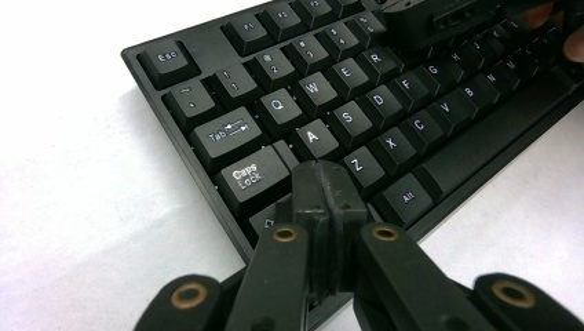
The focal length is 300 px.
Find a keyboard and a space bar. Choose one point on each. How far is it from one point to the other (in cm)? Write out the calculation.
Keyboard: pixel (283, 86), depth ≈ 12.8 cm
Space bar: pixel (453, 164), depth ≈ 12.8 cm
Gap in the image plane ≈ 8.1 cm
Depth gap = 12.8 - 12.8 = 0.0 cm
Total distance = √(gap in the image plane² + depth gap²) = √(8.1² + 0.0²) = 8.1 cm
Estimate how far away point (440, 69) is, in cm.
14.6
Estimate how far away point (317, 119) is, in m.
0.13
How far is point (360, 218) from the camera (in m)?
0.07
